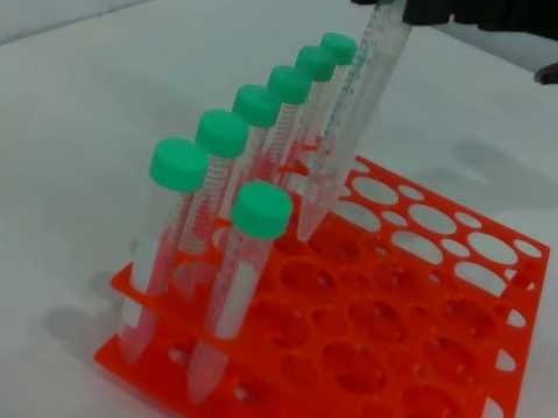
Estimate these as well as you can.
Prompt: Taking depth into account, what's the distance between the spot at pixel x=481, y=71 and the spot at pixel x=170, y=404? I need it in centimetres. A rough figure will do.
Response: Best guess: 63 centimetres.

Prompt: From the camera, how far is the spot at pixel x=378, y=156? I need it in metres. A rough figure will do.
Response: Roughly 0.57 metres from the viewpoint.

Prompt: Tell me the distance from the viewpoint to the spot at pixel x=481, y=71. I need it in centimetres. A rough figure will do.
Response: The spot at pixel x=481, y=71 sits about 82 centimetres away.

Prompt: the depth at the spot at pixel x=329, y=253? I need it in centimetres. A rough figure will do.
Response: The spot at pixel x=329, y=253 sits about 37 centimetres away.

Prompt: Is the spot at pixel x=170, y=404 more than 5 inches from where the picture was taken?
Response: yes

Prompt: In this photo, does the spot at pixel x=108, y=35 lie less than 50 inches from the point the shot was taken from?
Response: yes

